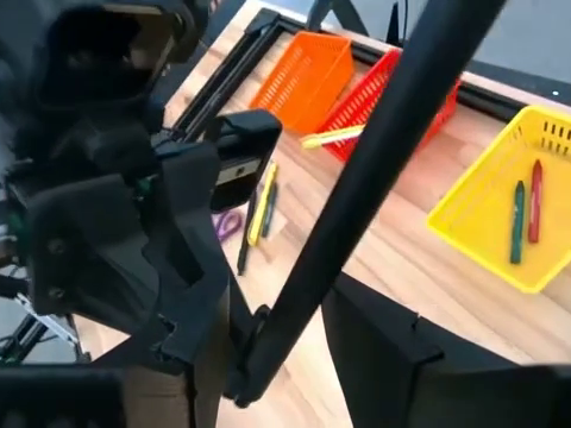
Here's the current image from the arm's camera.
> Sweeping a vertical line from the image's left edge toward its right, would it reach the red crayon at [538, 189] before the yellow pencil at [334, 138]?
No
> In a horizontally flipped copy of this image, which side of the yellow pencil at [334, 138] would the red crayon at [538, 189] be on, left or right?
Left
